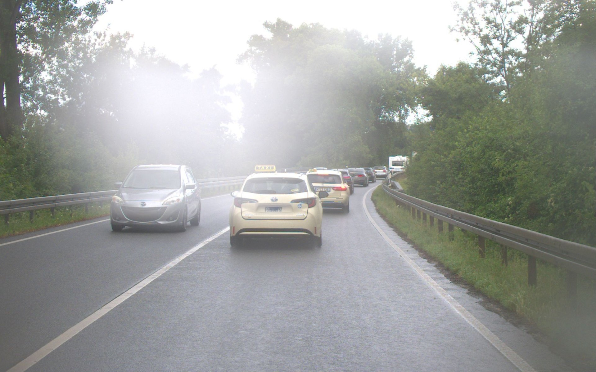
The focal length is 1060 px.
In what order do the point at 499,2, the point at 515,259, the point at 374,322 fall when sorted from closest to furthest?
the point at 374,322 → the point at 515,259 → the point at 499,2

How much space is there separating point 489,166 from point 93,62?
1639 inches

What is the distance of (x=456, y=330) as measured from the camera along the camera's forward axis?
1027 cm

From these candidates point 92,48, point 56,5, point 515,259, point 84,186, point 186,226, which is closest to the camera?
point 515,259

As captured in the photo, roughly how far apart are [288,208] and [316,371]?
11.1 metres

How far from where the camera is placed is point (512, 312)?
11390 millimetres

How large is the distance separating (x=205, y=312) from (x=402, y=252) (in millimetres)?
8903

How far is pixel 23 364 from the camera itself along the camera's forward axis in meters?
8.38

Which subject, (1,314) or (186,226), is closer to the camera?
(1,314)

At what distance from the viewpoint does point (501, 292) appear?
40.8 feet

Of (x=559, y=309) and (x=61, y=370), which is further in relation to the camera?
(x=559, y=309)

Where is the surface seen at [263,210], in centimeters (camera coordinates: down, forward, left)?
(51, 1932, 60)

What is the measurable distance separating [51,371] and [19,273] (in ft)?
24.9

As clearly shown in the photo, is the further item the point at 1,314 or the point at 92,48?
the point at 92,48

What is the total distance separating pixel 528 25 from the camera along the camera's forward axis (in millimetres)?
48104

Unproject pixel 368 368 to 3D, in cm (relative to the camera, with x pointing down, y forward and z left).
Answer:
(144, 828, -56)

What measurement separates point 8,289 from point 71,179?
67.9ft

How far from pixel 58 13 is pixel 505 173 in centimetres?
3814

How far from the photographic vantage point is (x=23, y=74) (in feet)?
196

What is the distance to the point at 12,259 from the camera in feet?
58.0

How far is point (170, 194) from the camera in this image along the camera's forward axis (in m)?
25.8

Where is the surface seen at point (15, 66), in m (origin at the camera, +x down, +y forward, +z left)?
(-5.92, 54.76, 14.42)

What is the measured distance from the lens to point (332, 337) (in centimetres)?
981
